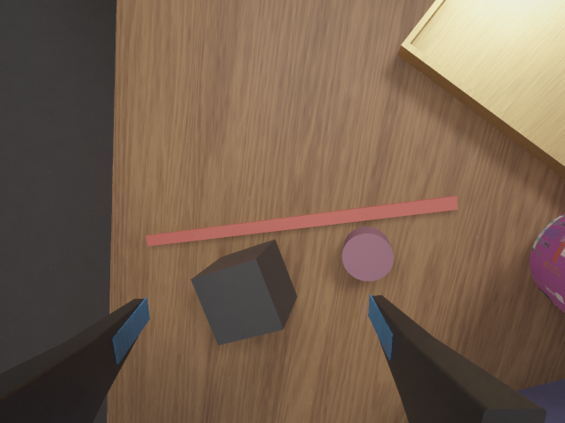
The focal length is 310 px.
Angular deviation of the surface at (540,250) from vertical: 4 deg
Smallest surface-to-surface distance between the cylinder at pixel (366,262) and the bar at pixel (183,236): 0.5 cm
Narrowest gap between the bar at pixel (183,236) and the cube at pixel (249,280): 0.7 cm
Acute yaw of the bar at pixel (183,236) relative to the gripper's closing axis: 9 deg
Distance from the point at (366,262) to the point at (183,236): 15.3 cm
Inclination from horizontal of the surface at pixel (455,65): 0 deg
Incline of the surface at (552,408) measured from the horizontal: 90 deg
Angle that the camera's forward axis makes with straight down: 16 deg
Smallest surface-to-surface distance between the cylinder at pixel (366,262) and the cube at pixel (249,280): 4.8 cm
